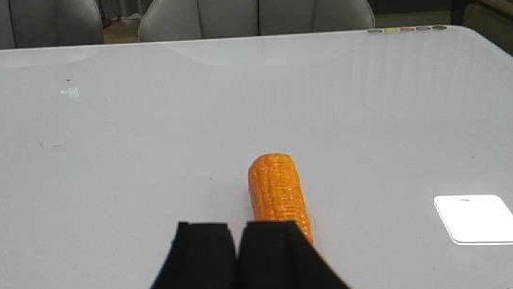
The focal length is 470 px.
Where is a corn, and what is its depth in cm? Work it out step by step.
Location: (274, 183)
Edge pixels: (253, 207), (303, 195)
Apparent size = sqrt((303 - 253)^2 + (207 - 195)^2) = 51 px
Real size ≈ 4.0 cm
Depth = focal length * real size / apparent size = 470 * 4.0 / 51 = 36.9 cm
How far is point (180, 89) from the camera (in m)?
0.660
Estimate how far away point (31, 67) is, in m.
0.782
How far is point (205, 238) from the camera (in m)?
0.105
